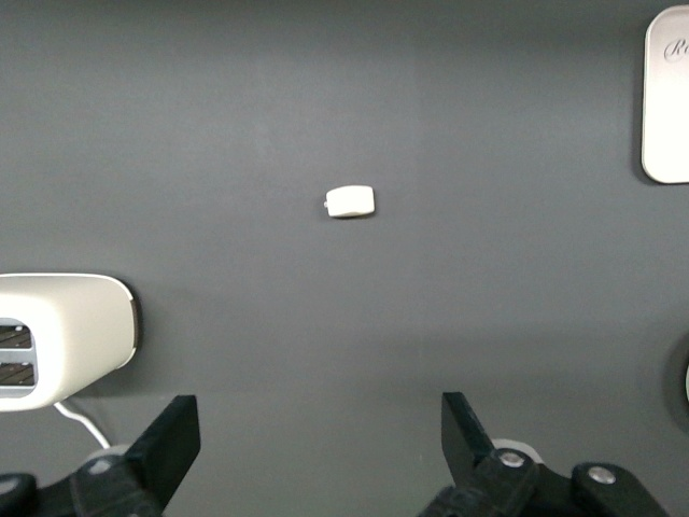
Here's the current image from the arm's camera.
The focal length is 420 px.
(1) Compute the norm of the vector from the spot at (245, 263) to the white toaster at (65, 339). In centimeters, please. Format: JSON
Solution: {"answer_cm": 23.1}
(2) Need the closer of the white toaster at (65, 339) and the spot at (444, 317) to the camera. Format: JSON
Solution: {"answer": "white toaster at (65, 339)"}
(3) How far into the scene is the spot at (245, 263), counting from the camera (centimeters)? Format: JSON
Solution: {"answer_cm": 58.9}
